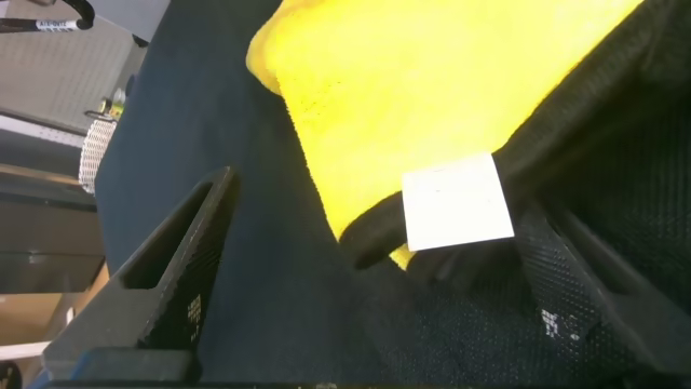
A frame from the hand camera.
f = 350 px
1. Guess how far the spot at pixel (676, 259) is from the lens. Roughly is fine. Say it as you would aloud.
ninety-two millimetres
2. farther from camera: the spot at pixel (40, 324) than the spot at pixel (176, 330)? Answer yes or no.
yes
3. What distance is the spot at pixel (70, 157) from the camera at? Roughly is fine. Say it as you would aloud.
two thousand sixty-two millimetres
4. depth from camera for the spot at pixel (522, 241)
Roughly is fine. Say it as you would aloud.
one hundred five millimetres
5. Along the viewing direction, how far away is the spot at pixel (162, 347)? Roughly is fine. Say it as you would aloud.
seventy-one millimetres
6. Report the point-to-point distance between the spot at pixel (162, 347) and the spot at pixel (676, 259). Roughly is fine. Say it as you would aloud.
one hundred twenty-eight millimetres
